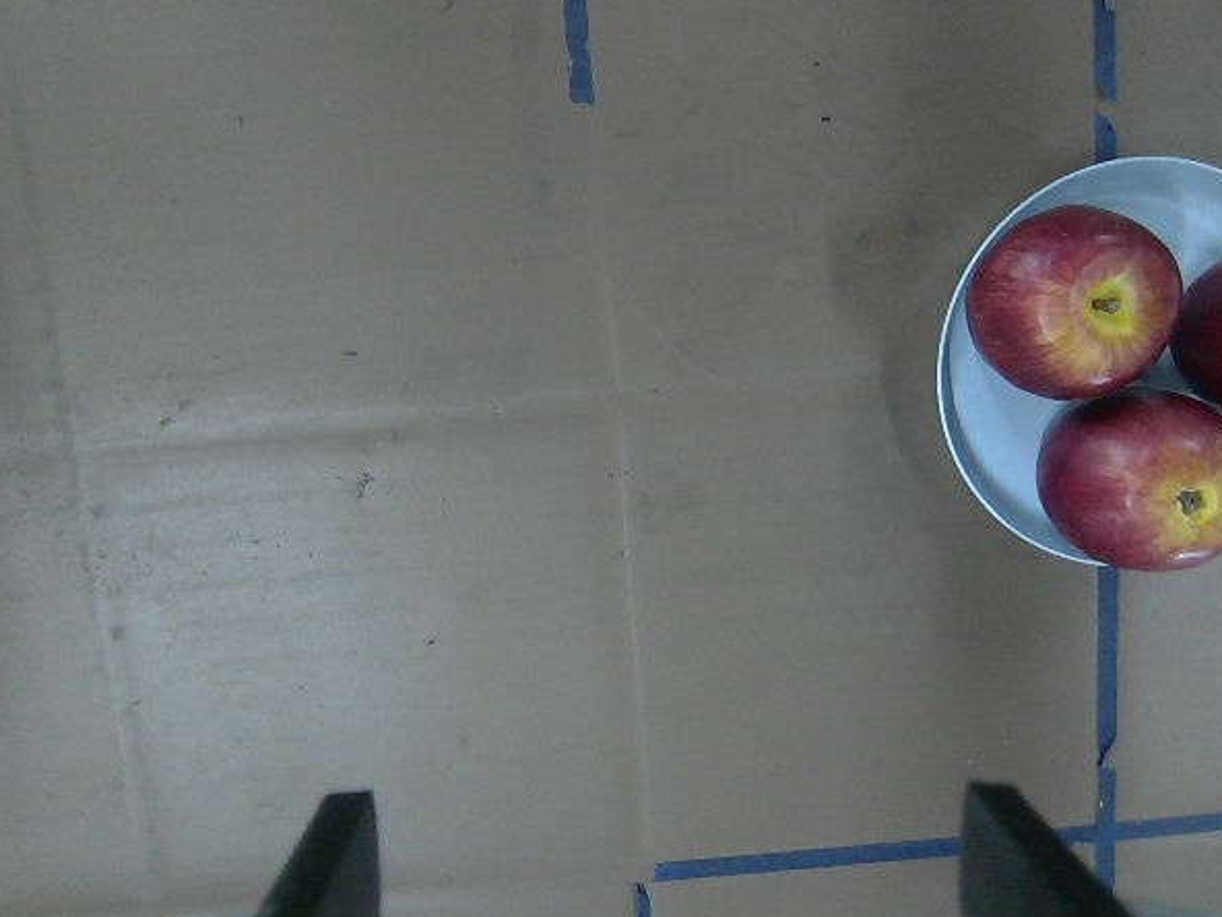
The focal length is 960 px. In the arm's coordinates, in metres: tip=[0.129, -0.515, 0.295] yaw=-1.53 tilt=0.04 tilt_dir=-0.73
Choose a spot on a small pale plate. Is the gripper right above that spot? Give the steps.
Small pale plate: at (1192, 205)
Going straight down, the gripper lands at: (607, 543)
Offset right in the image ≈ 0.264 m
Offset up in the image ≈ 0.148 m
Image right, in the arm's axes = (cos(yaw), sin(yaw)) = (cos(-1.53), sin(-1.53)) = (0.041, -0.999)
Image up, in the arm's axes = (-sin(yaw), cos(yaw)) = (0.999, 0.041)
Move = offset right × image right + offset up × image up = 0.264 × (0.041, -0.999) + 0.148 × (0.999, 0.041) = (0.159, -0.258) m
Target = tip + move = (0.129, -0.515) + (0.159, -0.258) = (0.288, -0.773) m
Distance to move = √(0.159² + (-0.258)²) = 0.303 m
Lined up (within 0.02 m)? 0.303 ≥ 0.02, so no
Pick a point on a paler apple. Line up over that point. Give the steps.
Paler apple: at (1072, 308)
Going straight down, the gripper lands at: (607, 543)
Offset right in the image ≈ 0.179 m
Offset up in the image ≈ 0.099 m
Image right, in the arm's axes = (cos(yaw), sin(yaw)) = (cos(-1.53), sin(-1.53)) = (0.041, -0.999)
Image up, in the arm's axes = (-sin(yaw), cos(yaw)) = (0.999, 0.041)
Move = offset right × image right + offset up × image up = 0.179 × (0.041, -0.999) + 0.099 × (0.999, 0.041) = (0.106, -0.175) m
Target = tip + move = (0.129, -0.515) + (0.106, -0.175) = (0.235, -0.690) m
Distance to move = √(0.106² + (-0.175)²) = 0.205 m
Lined up before moving (within 0.02 m)? 0.205 ≥ 0.02, so no
